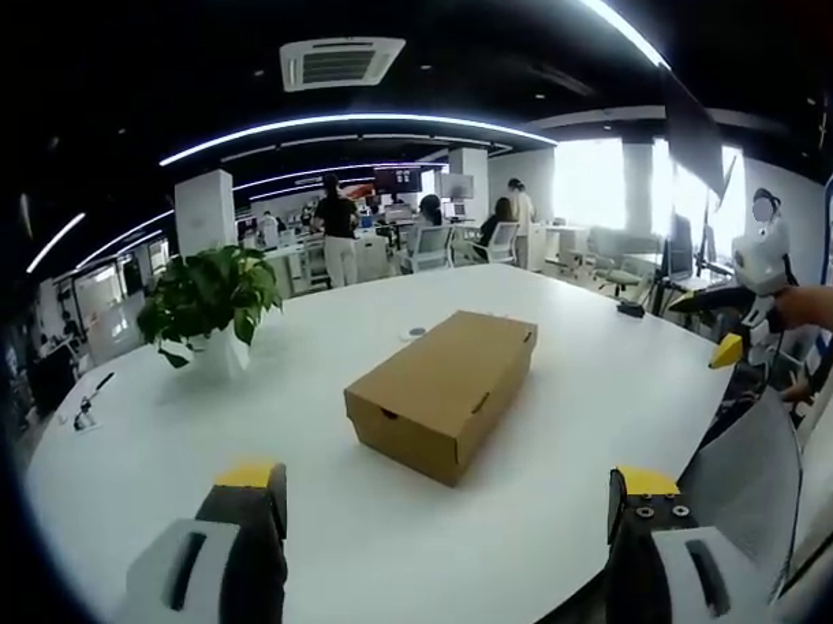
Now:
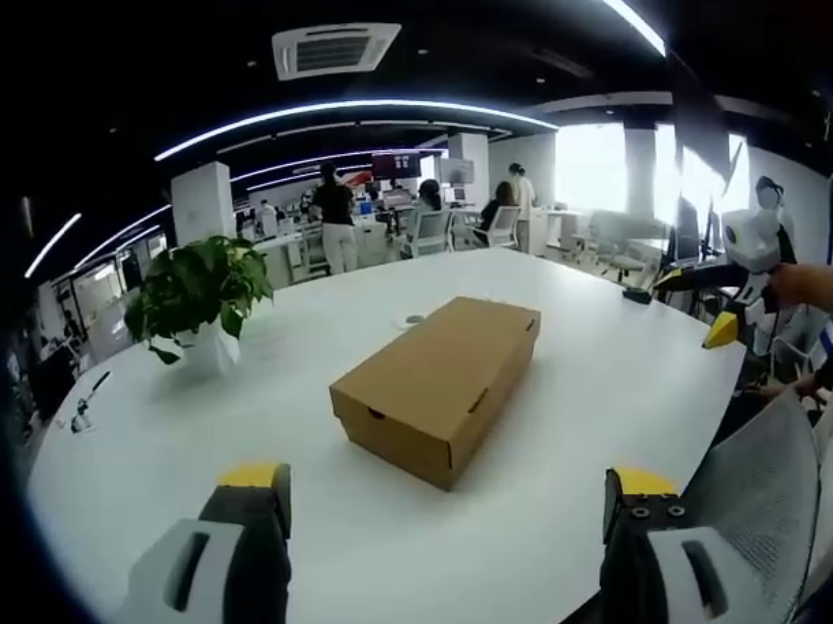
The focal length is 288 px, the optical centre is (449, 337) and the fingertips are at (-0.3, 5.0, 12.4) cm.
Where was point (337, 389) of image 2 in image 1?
[352, 392]
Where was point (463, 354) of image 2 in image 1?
[466, 362]
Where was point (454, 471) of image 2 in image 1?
[460, 467]
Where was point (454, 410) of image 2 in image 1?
[459, 410]
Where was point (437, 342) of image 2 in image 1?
[441, 351]
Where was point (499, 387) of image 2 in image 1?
[499, 391]
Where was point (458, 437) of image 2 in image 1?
[463, 435]
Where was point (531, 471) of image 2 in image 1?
[531, 470]
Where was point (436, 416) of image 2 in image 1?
[443, 415]
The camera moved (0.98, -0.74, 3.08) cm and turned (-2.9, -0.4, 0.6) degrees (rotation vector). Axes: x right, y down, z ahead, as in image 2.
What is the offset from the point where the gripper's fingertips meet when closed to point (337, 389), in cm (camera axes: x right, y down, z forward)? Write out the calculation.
Match in image 1: (352, 392)
Lens distortion: too large to triangulate
Depth ≈ 29.3 cm
Right of the camera ≈ -12.1 cm
Down from the camera ≈ 5.7 cm
Offset = (right, down, depth) − fingertips = (-12.1, 5.7, 29.3) − (-0.3, 5.0, 12.4) = (-11.8, 0.7, 16.9) cm
Would closing now pinch that exact spot? no
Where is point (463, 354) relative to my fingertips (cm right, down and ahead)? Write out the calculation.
Match in image 1: (466, 362)
Lens distortion: small
With the camera's turn undone = (466, 362) rotated by (2.9, 0.4, -0.6) degrees = (468, 347)
Shift in y = 347 − 354 = -7 px, too small to triangulate
Depth ≈ 35.0 cm
Right of the camera = (x − centre x) × depth ÷ focal length = (463 − 449) × 35.0 ÷ 288 = 1.7 cm
Down from the camera = (y − centre y) × depth ÷ focal length = (354 − 337) × 35.0 ÷ 288 = 2.1 cm
Offset = (right, down, depth) − fingertips = (1.7, 2.1, 35.0) − (-0.3, 5.0, 12.4) = (2.0, -2.9, 22.6) cm
Would closing now pinch that exact spot? no
